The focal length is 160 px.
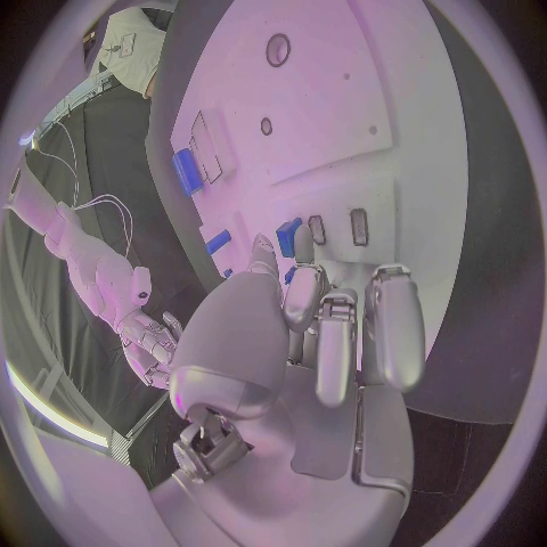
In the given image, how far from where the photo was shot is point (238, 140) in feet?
0.44

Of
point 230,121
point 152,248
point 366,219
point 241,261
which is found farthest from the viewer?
point 152,248

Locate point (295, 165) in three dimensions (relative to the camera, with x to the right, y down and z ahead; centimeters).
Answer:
(1.6, -7.0, 10.9)

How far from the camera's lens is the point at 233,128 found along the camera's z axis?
5.13 inches

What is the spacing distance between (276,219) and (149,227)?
1010 mm

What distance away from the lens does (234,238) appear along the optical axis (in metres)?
0.22

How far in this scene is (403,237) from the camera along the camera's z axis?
0.09 m

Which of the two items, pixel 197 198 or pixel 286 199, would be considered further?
pixel 197 198

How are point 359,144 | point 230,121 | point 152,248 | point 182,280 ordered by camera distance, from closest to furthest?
point 359,144 → point 230,121 → point 152,248 → point 182,280

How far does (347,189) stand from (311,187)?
3.0cm

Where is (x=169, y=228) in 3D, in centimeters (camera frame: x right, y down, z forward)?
(-69.1, -25.3, 84.6)

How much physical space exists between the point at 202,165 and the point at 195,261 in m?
0.41

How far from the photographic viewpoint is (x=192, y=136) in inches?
6.04

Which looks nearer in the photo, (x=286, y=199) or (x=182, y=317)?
(x=286, y=199)

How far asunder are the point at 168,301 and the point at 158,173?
0.74 metres

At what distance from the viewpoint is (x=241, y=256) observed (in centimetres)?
23.7

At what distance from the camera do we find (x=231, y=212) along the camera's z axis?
200 mm

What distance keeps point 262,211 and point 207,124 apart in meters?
0.10

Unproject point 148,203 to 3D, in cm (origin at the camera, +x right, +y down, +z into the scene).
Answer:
(-78.3, -36.5, 72.3)

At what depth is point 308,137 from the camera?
0.09 meters

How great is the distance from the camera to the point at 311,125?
0.277ft

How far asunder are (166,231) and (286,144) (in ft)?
3.40

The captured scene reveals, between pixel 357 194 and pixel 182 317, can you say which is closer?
pixel 357 194
